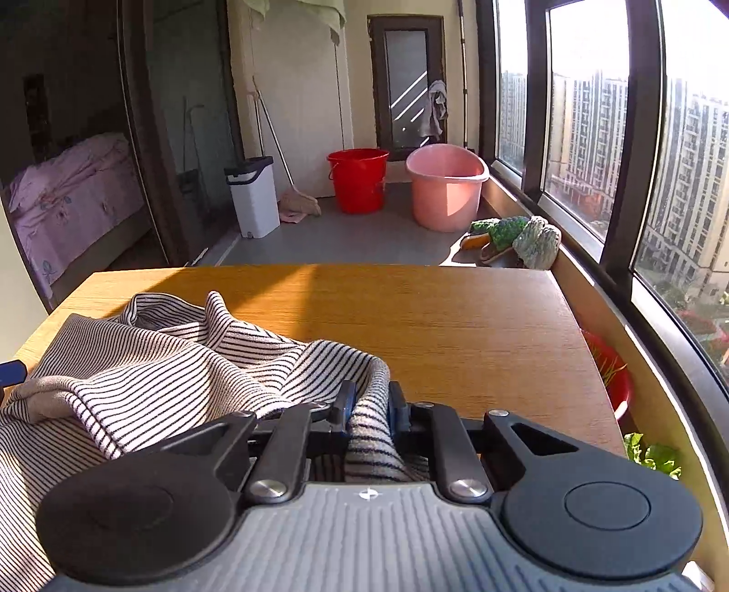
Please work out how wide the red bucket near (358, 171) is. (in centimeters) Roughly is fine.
Approx. 27 centimeters.
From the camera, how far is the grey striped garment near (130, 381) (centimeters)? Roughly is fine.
Approx. 12 centimeters.
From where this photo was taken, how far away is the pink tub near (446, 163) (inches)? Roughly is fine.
Approx. 67 inches.
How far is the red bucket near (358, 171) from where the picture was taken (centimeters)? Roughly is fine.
Approx. 168 centimeters.
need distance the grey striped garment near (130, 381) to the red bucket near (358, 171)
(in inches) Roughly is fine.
Approx. 68 inches.
